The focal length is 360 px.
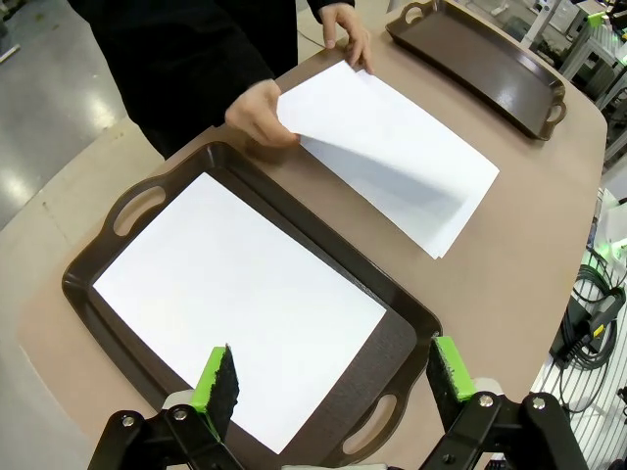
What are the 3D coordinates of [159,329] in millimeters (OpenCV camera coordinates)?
(-178, 103, 373)

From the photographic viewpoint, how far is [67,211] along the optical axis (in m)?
1.296

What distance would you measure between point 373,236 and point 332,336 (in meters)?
0.142

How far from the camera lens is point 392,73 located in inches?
23.19

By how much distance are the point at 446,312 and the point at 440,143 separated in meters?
0.274

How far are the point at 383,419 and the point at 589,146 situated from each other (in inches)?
29.05

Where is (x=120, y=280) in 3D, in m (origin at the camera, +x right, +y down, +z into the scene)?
(-0.235, 0.049, 0.388)

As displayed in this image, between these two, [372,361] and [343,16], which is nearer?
[372,361]

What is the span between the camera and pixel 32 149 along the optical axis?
1387 millimetres

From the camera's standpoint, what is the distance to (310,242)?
0.436 metres

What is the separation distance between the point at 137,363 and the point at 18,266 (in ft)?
4.507

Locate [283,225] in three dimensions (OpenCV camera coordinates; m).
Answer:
(-0.037, -0.018, 0.440)

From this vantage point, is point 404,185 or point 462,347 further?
point 404,185

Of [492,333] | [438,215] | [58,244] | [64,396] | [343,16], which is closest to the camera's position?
[64,396]

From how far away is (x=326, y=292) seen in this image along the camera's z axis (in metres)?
0.414

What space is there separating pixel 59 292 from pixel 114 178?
3.926 ft

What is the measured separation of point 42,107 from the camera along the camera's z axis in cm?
149.1

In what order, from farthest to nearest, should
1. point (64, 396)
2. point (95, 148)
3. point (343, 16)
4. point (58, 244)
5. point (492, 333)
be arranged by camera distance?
point (95, 148) → point (58, 244) → point (343, 16) → point (492, 333) → point (64, 396)

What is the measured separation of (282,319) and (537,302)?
0.371m

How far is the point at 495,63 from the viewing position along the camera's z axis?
0.655 metres

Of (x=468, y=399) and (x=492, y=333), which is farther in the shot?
(x=492, y=333)

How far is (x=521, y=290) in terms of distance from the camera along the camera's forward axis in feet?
1.484

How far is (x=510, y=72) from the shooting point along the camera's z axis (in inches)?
25.66
